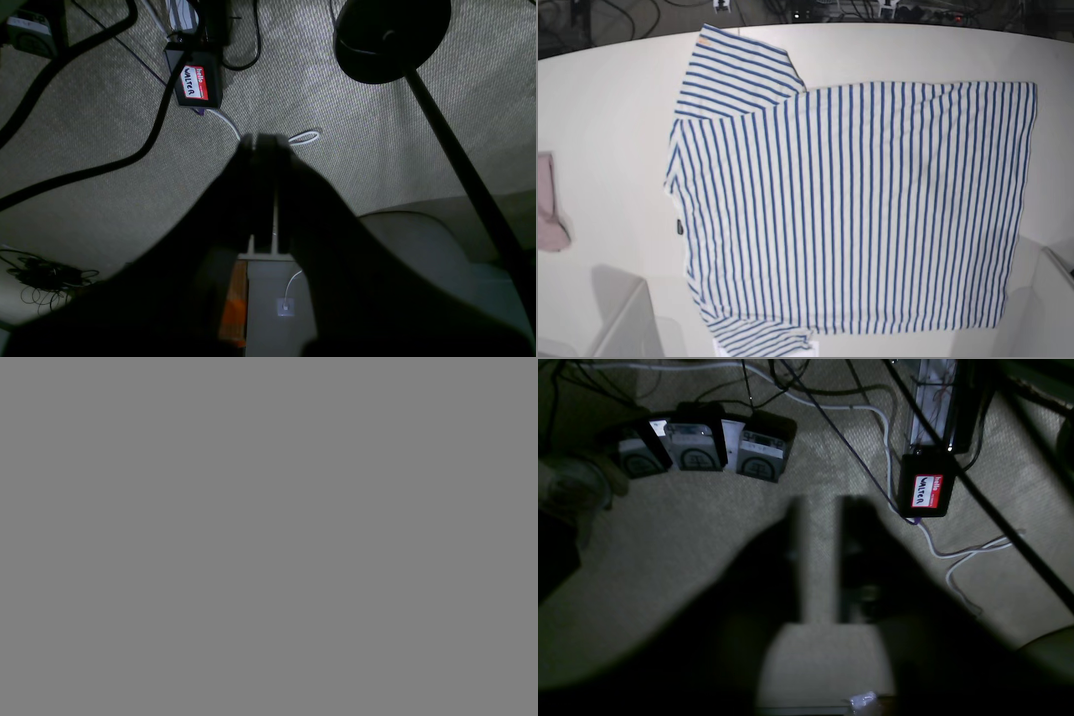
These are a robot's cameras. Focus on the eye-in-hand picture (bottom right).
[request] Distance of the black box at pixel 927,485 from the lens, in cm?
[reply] 57.7 centimetres
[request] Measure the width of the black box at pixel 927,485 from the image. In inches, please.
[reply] 4.0 inches
